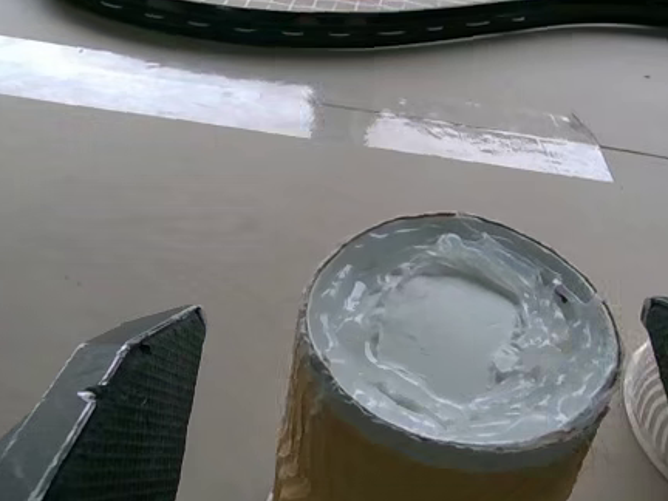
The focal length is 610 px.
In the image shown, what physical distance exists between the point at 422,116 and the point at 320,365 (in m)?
0.21

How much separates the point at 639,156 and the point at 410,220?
203mm

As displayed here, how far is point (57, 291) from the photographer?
18.4cm

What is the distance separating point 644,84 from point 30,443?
13.68 inches

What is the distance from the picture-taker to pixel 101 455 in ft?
0.23

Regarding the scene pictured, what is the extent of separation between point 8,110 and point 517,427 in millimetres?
249

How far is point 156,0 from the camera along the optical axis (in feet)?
1.06

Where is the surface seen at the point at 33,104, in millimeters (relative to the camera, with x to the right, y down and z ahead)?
(-125, -61, 260)

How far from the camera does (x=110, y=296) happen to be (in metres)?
0.18

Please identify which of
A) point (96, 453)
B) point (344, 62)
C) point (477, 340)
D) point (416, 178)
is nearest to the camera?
point (96, 453)

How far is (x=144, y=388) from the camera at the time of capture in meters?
0.08

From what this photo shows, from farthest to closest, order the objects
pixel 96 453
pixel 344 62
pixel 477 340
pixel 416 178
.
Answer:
pixel 344 62 → pixel 416 178 → pixel 477 340 → pixel 96 453

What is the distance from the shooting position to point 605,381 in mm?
89

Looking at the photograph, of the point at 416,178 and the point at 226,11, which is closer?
the point at 416,178

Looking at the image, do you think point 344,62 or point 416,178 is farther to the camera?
point 344,62

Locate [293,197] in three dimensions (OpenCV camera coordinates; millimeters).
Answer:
(-15, -19, 223)

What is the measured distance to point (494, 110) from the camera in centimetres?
28.4

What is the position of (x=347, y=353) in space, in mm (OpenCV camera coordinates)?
(2, 15, 88)

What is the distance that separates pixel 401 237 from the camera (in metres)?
0.10

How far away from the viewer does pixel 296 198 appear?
0.729 ft

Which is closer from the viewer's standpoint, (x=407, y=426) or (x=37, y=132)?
(x=407, y=426)

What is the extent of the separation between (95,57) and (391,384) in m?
0.27

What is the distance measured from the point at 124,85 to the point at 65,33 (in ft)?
0.22
